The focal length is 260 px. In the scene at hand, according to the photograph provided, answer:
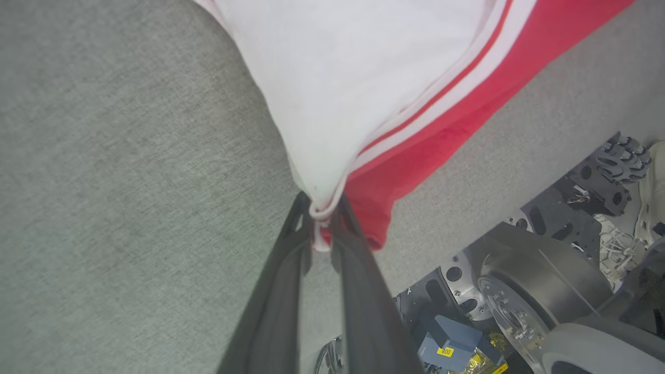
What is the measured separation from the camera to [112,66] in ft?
0.352

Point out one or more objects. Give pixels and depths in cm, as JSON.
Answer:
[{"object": "metal base plate", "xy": [466, 270], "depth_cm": 44.3}]

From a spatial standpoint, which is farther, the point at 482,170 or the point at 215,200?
the point at 482,170

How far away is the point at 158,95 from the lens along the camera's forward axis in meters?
0.113

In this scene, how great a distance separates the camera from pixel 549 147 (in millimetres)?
162

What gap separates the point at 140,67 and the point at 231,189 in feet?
0.221

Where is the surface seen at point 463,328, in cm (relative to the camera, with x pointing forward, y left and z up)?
(43.5, -23.0, -26.2)

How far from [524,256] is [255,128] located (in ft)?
1.313

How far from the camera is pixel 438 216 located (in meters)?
0.159

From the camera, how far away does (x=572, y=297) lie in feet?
0.908

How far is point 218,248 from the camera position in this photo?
0.135 metres

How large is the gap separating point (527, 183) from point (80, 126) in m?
0.253

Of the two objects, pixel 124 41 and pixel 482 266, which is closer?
pixel 124 41

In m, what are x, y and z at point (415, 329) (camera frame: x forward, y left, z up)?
(0.431, -0.144, -0.260)

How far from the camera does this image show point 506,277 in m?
0.337

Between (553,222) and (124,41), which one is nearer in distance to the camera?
(124,41)

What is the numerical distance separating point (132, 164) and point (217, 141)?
41 millimetres

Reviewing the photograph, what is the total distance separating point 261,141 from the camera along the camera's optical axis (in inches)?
4.89
